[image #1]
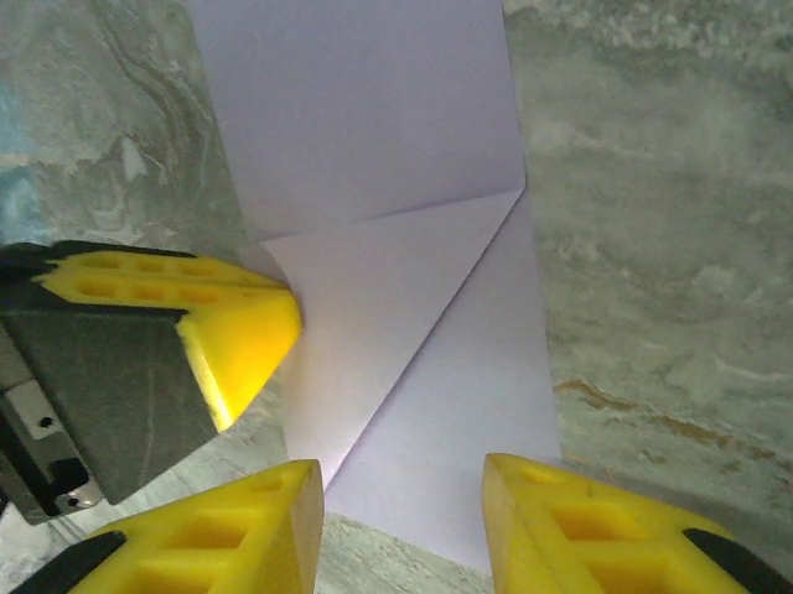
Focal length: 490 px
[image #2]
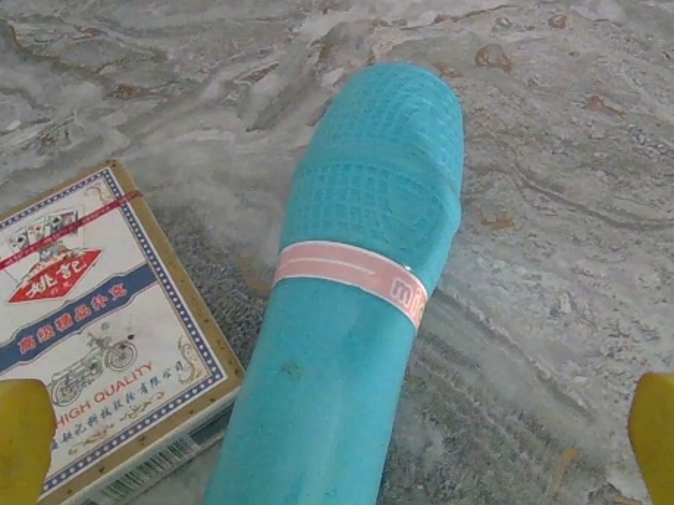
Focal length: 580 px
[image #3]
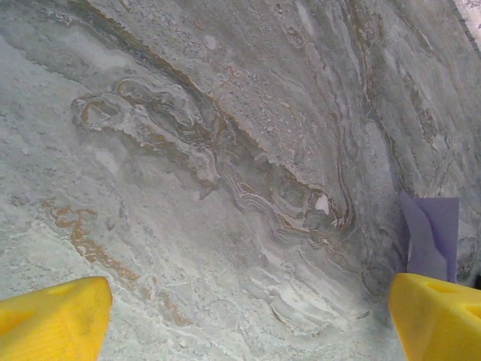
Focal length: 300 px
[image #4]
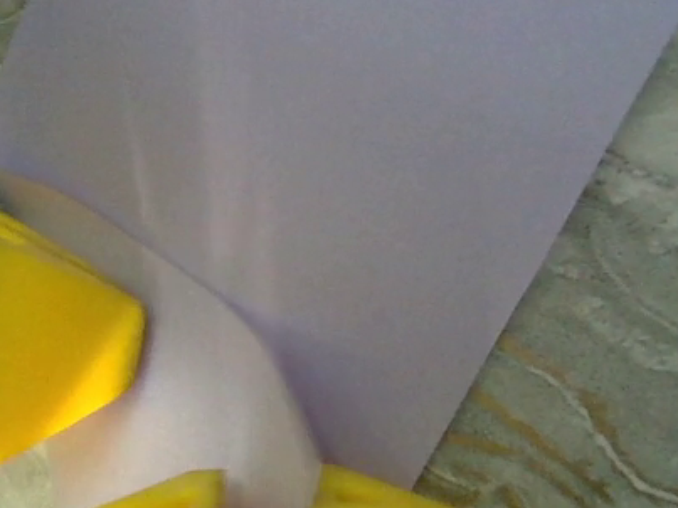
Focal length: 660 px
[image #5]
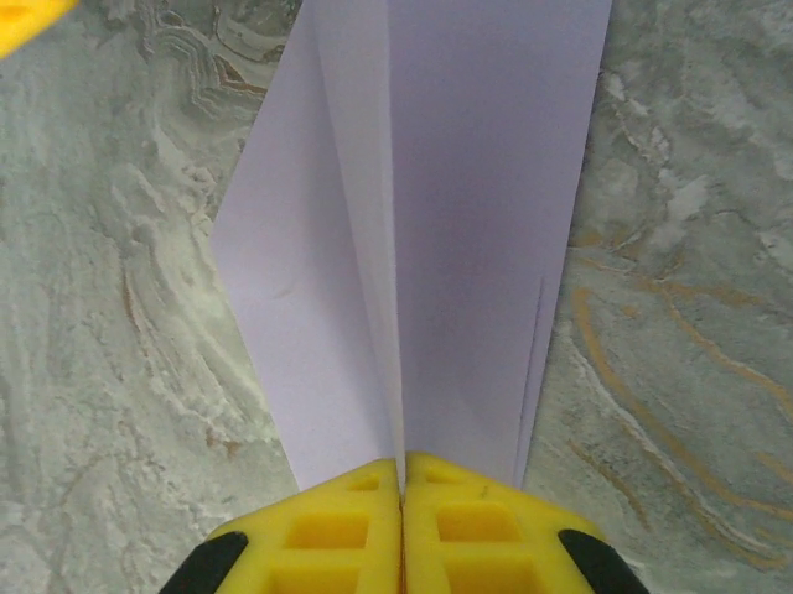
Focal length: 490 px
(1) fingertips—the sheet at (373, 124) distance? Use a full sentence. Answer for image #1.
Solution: The sheet at (373, 124) lies roughly 8.0cm from the fingertips.
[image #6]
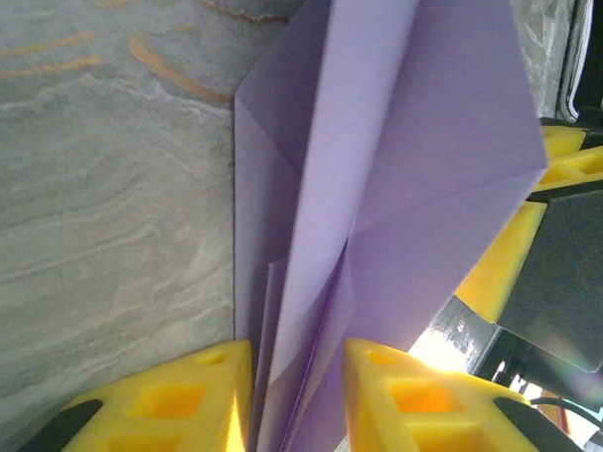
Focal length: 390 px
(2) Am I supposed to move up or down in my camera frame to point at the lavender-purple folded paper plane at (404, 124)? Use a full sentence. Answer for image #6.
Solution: For pointing at the lavender-purple folded paper plane at (404, 124), the required shift in the wrist image is up.
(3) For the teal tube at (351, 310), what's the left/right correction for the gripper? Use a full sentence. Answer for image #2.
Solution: Relative to the jaws, the side-to-side position of the teal tube at (351, 310) is 0.3cm to the right.
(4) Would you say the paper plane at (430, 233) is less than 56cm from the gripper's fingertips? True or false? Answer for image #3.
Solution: True
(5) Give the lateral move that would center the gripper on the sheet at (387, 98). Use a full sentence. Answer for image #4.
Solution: In the left-right direction, the sheet at (387, 98) is displaced from the claw by 1.8cm to the right.
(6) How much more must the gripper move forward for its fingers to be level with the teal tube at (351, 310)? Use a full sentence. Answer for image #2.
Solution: The teal tube at (351, 310) lies ahead of the gripper tips, along the gripper axis, by 3.1cm.
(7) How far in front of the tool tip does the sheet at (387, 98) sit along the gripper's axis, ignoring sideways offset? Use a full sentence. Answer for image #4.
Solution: The axial distance from the jaws to the sheet at (387, 98) is 2.2cm.
